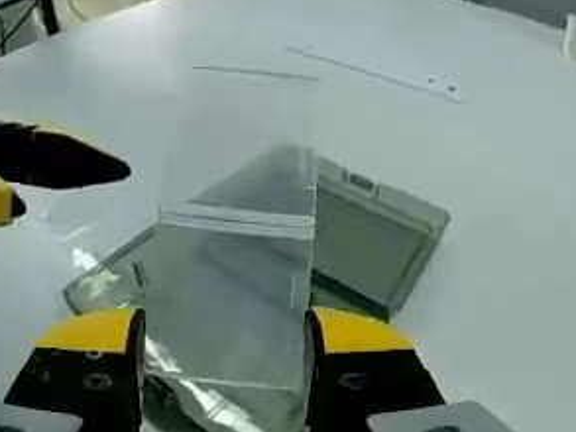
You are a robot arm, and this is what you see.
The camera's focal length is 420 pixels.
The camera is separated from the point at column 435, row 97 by 20.5 inches.
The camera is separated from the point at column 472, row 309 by 11.3 inches.
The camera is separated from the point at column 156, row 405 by 8.9 inches.
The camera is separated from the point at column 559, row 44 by 29.3 inches.
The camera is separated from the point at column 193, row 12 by 30.6 inches.
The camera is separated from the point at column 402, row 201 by 13.0 inches.
